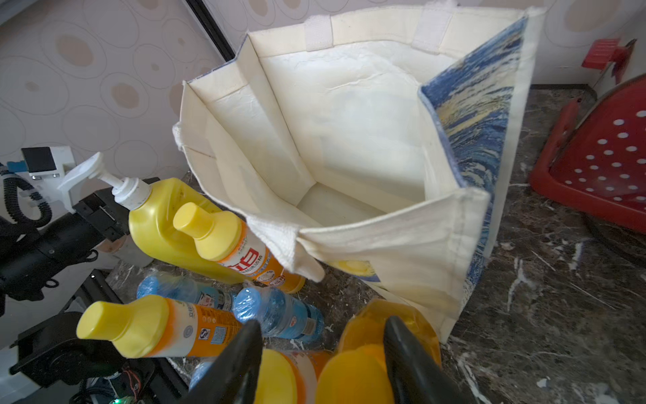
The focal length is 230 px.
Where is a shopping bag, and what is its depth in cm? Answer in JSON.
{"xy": [348, 135], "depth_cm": 36.7}
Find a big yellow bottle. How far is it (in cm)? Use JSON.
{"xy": [158, 326], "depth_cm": 22.1}
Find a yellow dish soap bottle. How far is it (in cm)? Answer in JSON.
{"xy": [153, 201], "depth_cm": 28.2}
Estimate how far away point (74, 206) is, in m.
0.301
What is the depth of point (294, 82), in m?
0.334
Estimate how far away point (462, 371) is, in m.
0.274
